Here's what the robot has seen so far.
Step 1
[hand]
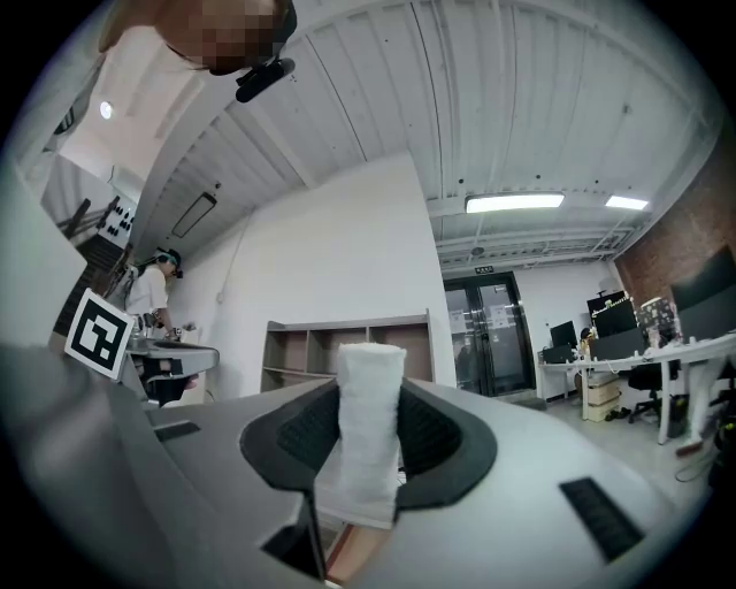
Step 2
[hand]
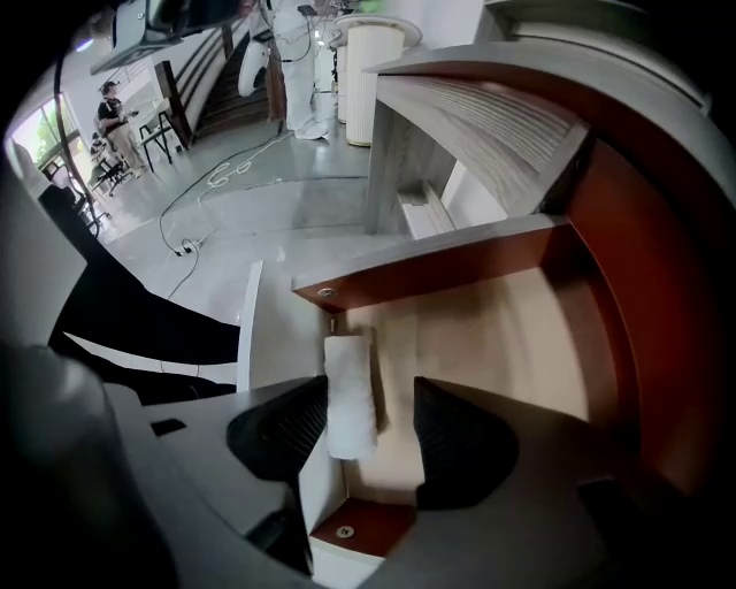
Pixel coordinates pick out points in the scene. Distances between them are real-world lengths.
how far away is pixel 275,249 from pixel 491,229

~0.96 m.

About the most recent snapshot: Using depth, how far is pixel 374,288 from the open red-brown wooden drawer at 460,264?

~0.06 m.

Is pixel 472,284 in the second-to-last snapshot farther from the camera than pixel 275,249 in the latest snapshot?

Yes.

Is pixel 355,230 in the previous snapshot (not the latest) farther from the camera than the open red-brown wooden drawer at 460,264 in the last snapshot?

Yes.

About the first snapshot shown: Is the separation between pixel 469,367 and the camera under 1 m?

No.

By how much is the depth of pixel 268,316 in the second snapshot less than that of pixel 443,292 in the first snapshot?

0.71 m.

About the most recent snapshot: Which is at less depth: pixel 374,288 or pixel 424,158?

Pixel 374,288.

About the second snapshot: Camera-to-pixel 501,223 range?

~0.08 m.

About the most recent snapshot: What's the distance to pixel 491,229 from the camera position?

~0.08 m.

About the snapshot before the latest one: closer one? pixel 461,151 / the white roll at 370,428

The white roll at 370,428.

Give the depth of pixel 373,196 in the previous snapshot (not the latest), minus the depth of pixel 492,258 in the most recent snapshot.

1.13 m.

